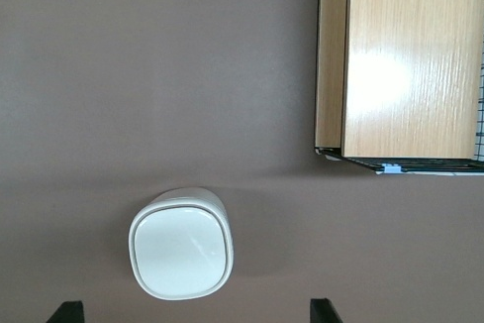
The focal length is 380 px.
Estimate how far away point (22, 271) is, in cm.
63.6
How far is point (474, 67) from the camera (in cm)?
43.7
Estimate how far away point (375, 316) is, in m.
0.643
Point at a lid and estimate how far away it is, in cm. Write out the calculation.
Pixel: (179, 249)
Opposite edges: (131, 261), (227, 245)
Size in the image = sqrt((227 - 131)^2 + (261 - 245)^2) = 97 px
Physical size ≈ 12.5 cm
Depth = focal length * physical size / size in the image = 380 * 12.5 / 97 = 49.0 cm
